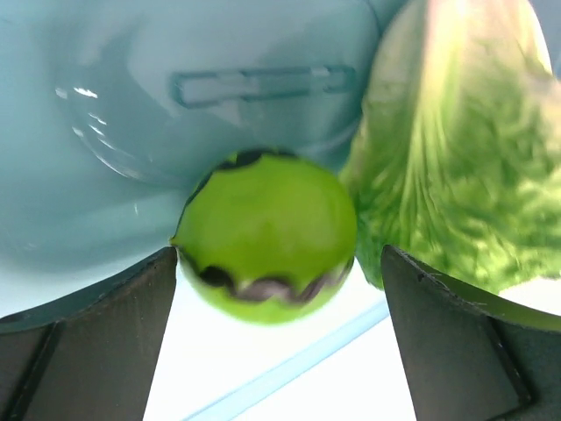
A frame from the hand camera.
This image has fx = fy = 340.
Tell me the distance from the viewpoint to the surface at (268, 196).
5.2in.

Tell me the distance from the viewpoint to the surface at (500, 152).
5.6in.

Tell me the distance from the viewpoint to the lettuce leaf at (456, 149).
6.1in.

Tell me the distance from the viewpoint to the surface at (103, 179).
5.8in.

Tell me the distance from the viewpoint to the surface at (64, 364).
2.8in.

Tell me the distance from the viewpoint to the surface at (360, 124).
7.9in.

